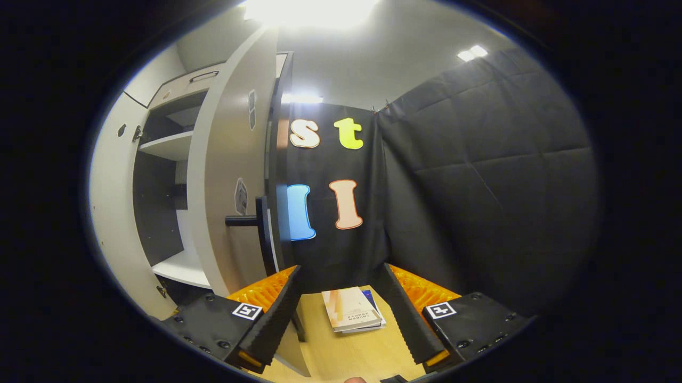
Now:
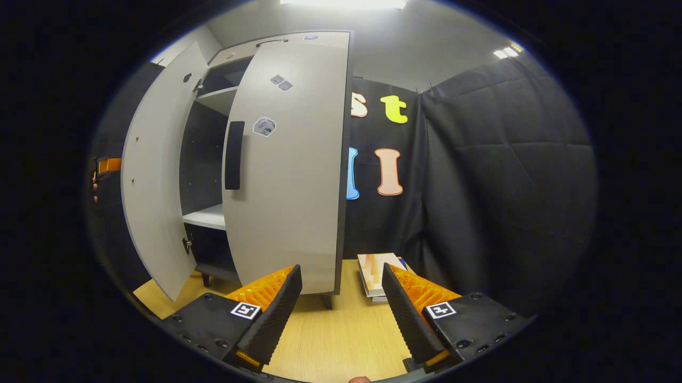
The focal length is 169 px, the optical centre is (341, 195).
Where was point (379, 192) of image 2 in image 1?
[337, 227]
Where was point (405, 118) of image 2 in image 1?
[360, 142]
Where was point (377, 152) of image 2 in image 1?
[331, 185]
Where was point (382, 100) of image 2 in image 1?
[336, 125]
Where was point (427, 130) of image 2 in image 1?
[385, 153]
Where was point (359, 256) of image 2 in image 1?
[323, 294]
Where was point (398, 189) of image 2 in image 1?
[358, 221]
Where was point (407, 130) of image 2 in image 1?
[363, 155]
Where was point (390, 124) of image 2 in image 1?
[344, 152]
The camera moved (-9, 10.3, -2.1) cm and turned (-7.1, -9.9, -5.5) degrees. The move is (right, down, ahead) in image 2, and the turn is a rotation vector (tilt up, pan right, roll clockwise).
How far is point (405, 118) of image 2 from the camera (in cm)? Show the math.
Match in image 1: (360, 142)
Lens distortion: too large to triangulate
Estimated depth ≈ 99.3 cm
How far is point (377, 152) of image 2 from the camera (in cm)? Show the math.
Match in image 1: (331, 185)
Lens distortion: too large to triangulate
Estimated depth ≈ 91.5 cm
